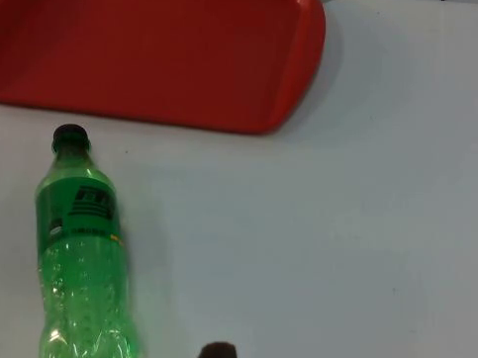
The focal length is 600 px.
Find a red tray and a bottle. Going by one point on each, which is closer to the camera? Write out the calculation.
Red tray: pixel (162, 47), depth ≈ 66.2 cm
Bottle: pixel (88, 346), depth ≈ 38.6 cm
Compare the depths: 38.6 < 66.2
Closer to the camera: bottle
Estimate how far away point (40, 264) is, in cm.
43.1
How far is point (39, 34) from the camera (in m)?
0.679
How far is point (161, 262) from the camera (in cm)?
48.3
